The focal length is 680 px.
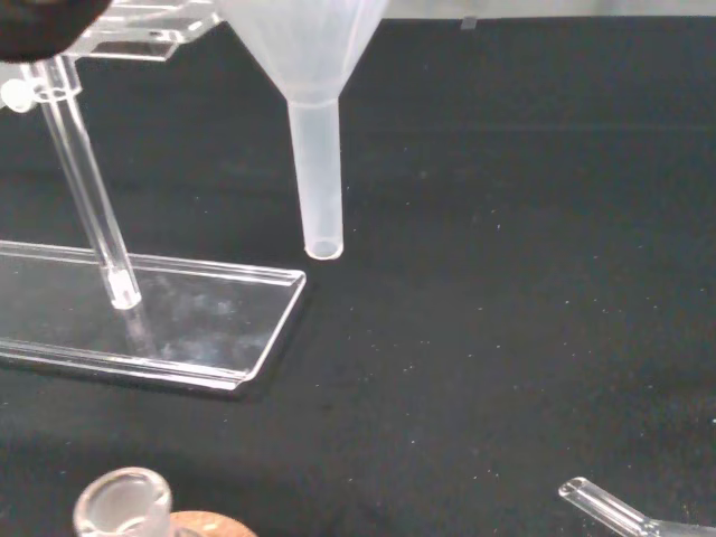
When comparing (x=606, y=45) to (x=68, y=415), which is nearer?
(x=68, y=415)

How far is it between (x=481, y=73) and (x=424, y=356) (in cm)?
42.5

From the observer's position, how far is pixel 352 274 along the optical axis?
1.427 feet

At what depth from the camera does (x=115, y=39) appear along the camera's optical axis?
26.8 centimetres

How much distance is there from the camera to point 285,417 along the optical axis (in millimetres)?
341

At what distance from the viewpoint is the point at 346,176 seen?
1.779ft

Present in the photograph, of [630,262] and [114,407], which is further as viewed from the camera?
[630,262]

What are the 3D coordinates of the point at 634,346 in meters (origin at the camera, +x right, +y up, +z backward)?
(0.146, -0.041, -0.367)

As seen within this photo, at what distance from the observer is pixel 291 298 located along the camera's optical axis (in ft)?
1.35

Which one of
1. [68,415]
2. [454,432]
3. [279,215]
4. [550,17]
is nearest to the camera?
[454,432]

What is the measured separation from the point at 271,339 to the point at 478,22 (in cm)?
59.9

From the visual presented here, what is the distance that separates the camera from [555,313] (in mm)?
392

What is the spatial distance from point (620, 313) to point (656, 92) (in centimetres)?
33.6

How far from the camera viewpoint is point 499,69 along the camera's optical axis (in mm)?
708

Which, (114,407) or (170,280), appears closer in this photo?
(114,407)

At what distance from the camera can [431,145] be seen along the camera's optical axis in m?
0.58

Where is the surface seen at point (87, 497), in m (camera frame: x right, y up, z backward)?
(-0.080, -0.066, -0.201)

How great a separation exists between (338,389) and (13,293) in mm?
227

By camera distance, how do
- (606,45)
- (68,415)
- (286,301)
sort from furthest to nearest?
(606,45)
(286,301)
(68,415)

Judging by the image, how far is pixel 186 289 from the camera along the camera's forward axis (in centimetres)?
42.5

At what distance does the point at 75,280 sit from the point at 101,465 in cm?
15.7

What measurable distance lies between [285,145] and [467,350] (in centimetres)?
29.7

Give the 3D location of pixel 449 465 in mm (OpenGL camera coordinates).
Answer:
(40, -89, -312)
